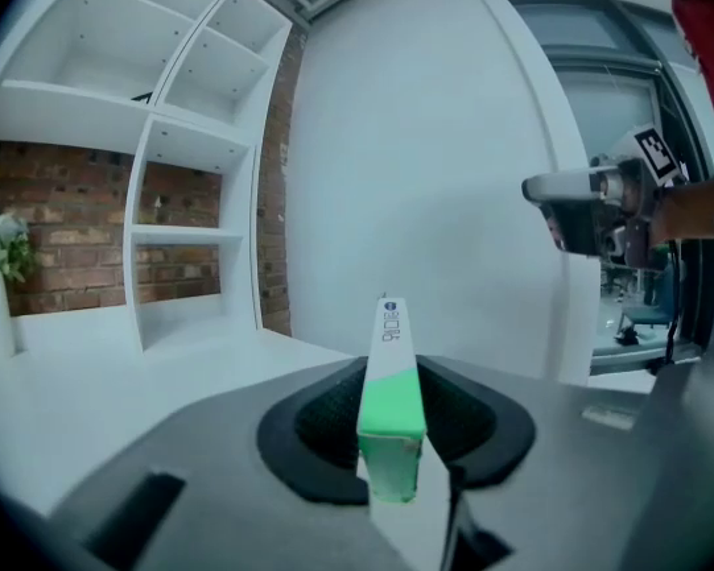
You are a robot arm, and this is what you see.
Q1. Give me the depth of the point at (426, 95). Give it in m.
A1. The point at (426, 95) sits about 0.461 m away.

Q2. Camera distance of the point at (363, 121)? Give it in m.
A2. About 0.606 m from the camera.

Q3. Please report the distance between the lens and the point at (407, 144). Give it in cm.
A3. 53.1 cm or so.

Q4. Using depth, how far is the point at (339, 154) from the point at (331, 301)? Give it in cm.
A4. My estimate is 58.0 cm.

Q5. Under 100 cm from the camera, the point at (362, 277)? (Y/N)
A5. Y

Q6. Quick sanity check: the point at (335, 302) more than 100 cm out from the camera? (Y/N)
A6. N

